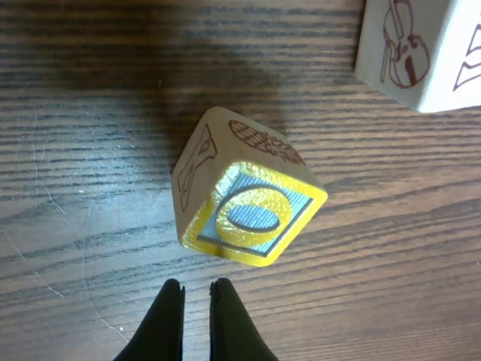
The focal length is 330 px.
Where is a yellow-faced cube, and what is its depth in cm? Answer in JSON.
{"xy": [250, 195], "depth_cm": 7.8}
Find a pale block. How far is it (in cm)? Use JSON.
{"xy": [435, 56], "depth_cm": 6.5}
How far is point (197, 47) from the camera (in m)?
0.086
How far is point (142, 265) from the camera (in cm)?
13.2
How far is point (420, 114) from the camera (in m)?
0.107
